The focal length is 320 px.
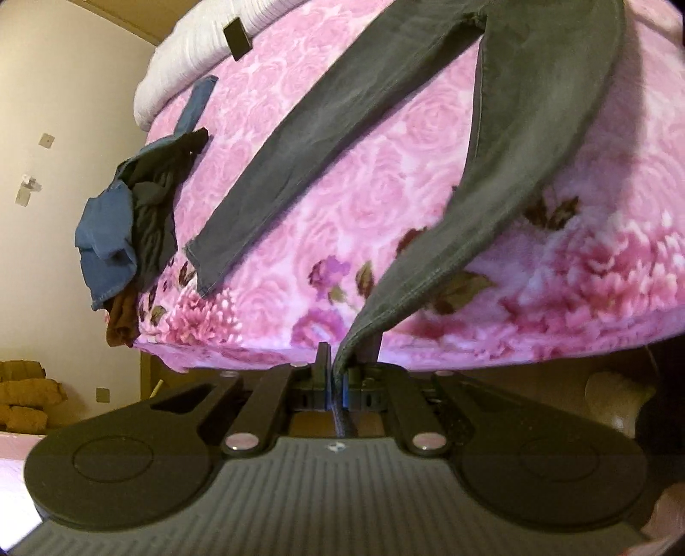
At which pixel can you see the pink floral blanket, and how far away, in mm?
(377,188), 389 mm

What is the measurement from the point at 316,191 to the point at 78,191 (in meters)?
1.70

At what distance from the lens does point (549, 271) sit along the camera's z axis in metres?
0.25

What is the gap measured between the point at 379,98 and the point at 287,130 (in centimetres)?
17.5

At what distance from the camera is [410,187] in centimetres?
36.6

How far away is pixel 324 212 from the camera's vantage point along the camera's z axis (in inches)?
16.70

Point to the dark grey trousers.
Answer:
(544,120)

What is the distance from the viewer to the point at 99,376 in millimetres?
1350

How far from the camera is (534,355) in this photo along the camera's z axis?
255 mm

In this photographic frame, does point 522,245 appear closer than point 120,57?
Yes

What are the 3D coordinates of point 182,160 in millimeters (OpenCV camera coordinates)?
(-374, -281, 670)

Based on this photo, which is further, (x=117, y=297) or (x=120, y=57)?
(x=120, y=57)

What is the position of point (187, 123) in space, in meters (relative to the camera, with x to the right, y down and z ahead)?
(-0.435, -0.445, 0.776)

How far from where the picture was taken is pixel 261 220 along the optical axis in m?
0.47

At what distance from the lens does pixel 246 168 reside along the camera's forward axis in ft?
1.77

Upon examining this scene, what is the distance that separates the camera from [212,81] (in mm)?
783

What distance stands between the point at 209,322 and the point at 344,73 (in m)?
0.48

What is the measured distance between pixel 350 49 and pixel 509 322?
0.52 metres
